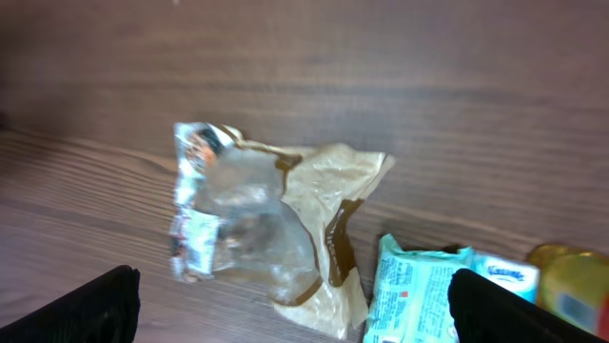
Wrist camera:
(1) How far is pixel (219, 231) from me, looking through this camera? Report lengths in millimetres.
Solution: 255 millimetres
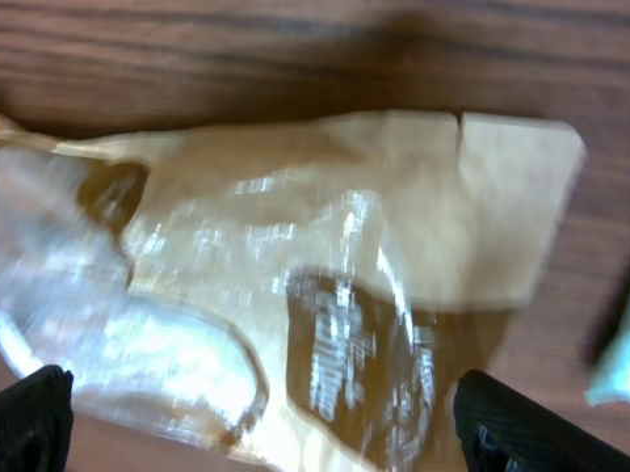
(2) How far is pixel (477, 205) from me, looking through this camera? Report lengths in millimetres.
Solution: 126 millimetres
